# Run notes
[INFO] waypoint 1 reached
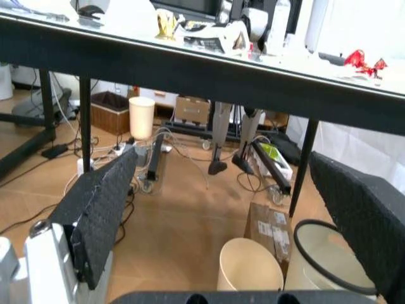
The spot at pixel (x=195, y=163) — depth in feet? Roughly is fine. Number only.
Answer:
6
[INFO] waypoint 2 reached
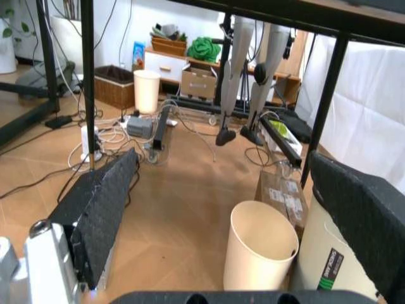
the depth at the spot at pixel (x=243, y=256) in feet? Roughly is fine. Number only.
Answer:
2
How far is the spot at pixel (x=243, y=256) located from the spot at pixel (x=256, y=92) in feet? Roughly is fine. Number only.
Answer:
3
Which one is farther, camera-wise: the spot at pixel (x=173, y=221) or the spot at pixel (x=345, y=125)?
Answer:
spot at pixel (x=345, y=125)
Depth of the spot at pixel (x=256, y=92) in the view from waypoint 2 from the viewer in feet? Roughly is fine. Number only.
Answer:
4
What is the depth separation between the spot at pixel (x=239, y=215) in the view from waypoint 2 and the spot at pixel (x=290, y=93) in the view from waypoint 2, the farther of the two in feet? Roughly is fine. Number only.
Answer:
6
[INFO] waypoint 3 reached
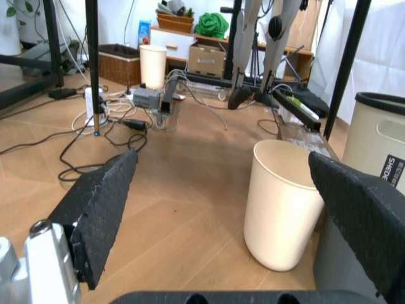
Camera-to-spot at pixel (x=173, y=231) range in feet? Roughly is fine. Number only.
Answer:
2
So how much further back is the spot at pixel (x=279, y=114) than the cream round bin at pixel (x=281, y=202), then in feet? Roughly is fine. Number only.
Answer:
4
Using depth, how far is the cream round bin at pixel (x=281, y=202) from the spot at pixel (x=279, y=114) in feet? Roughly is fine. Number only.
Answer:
5
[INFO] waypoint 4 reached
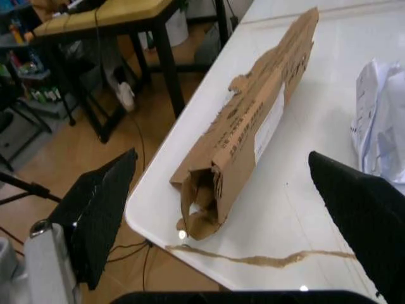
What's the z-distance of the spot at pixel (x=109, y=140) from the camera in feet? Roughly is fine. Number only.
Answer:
6
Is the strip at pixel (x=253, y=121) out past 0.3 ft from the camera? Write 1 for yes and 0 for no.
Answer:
1
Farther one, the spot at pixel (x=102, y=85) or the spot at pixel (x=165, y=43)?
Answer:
spot at pixel (x=102, y=85)
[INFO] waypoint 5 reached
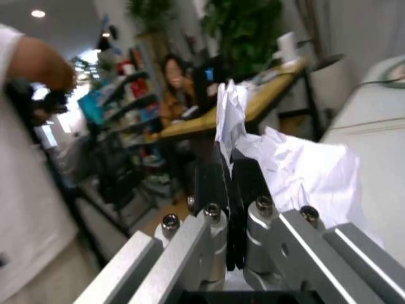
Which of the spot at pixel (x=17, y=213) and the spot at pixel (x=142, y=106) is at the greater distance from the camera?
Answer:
spot at pixel (x=142, y=106)
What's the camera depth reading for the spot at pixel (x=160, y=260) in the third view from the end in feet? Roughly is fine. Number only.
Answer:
2
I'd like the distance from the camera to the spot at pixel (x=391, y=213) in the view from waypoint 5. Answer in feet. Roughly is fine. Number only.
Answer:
1
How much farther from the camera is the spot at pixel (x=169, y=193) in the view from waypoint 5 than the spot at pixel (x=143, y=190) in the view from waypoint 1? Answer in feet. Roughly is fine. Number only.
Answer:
4
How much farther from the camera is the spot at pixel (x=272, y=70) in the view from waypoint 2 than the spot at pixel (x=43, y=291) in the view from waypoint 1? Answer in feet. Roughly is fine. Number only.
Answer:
4
